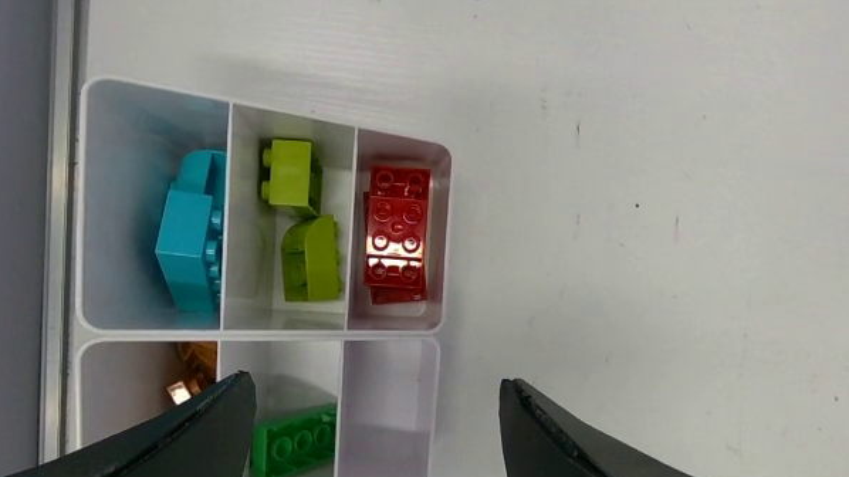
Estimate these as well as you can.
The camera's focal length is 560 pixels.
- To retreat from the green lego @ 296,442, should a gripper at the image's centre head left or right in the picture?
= right
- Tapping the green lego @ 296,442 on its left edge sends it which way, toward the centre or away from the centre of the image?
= toward the centre
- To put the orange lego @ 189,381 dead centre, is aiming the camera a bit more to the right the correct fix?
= no
